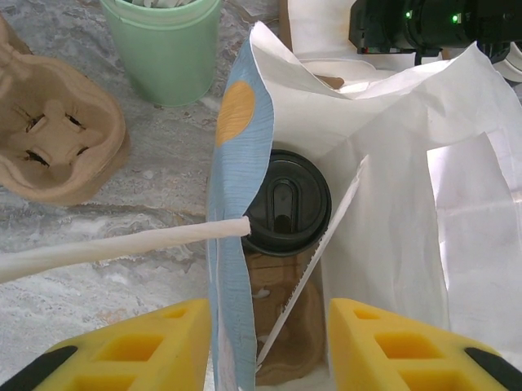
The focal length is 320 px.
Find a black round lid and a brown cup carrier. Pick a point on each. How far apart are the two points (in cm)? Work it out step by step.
Black round lid: pixel (285, 201), depth ~ 25.1 cm
Brown cup carrier: pixel (53, 134), depth ~ 28.6 cm
Difference across the image ~ 21.6 cm
Depth difference = 28.6 - 25.1 = 3.5 cm
Straight-line distance = sqrt(difference across the image**2 + depth difference**2) = sqrt(21.6**2 + 3.5**2) = 21.9 cm
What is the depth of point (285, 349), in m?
0.341
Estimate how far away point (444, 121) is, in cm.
16.5
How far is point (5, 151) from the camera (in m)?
0.255
